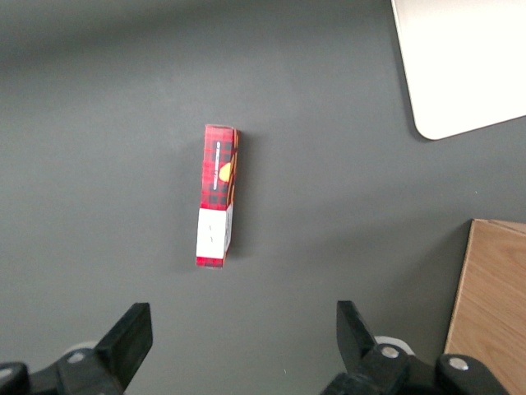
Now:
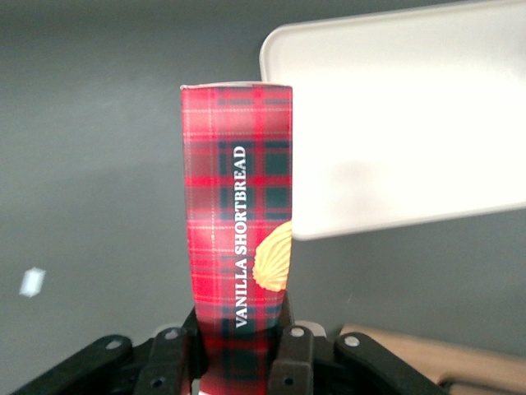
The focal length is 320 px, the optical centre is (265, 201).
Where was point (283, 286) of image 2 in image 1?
moved
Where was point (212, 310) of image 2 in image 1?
moved
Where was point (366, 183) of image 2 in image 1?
[482, 89]
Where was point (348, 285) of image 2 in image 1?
[473, 181]
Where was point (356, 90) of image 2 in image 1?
[468, 12]
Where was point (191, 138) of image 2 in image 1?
moved
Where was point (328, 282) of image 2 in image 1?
[456, 180]
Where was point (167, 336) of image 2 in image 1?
on the gripper
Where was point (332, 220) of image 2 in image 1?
[456, 124]
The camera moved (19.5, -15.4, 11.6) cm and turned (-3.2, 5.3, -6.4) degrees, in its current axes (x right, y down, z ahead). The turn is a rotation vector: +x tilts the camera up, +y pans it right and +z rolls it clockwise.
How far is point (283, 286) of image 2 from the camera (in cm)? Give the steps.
Same point in image 1: it moved, so can't triangulate
Estimated depth ≈ 12.2 cm
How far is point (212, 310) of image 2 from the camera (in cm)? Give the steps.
Same point in image 1: it moved, so can't triangulate
Estimated depth ≈ 12.2 cm
